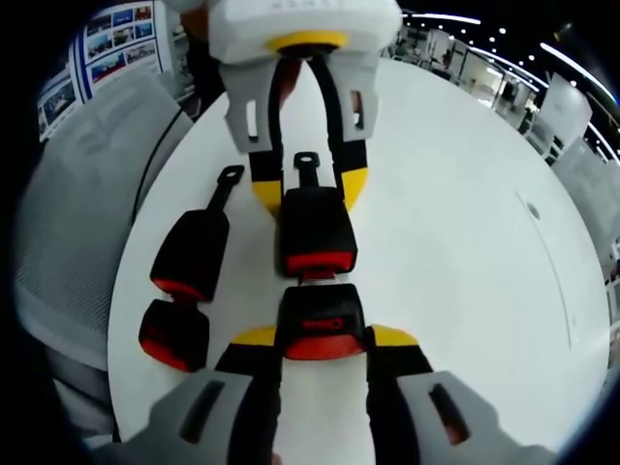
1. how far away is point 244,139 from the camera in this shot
~11.4 centimeters
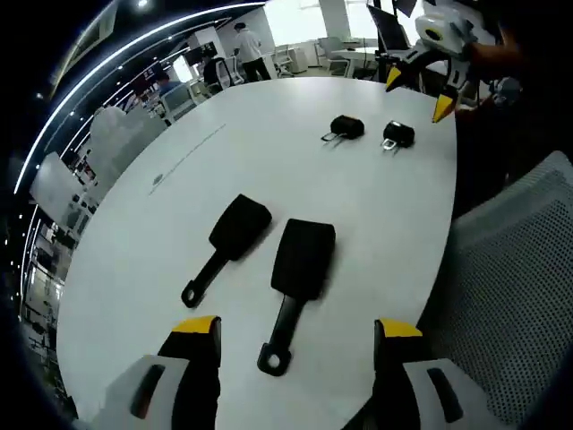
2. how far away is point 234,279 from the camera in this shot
~18.0 centimeters
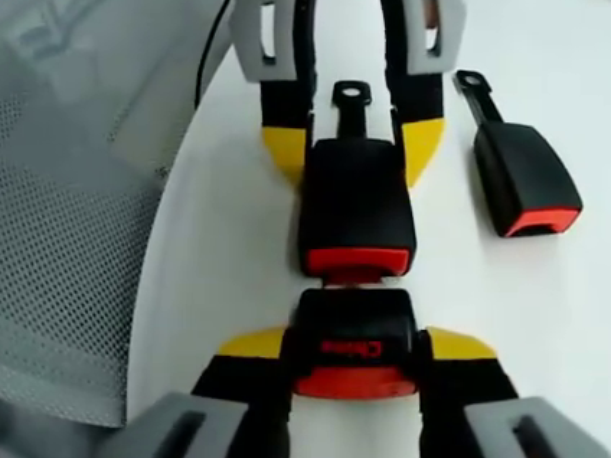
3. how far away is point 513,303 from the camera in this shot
~12.7 centimeters
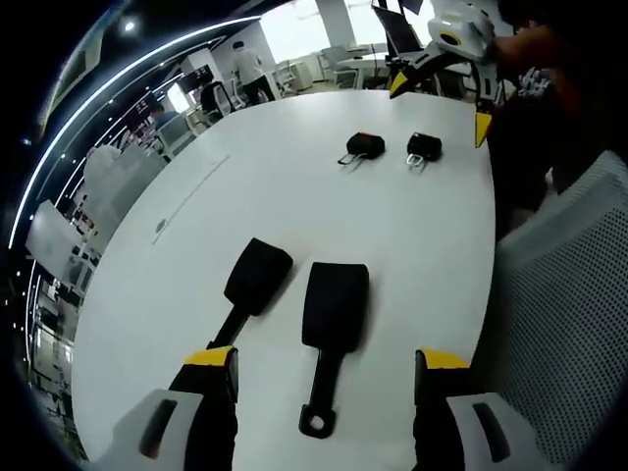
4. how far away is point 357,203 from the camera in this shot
~24.8 centimeters
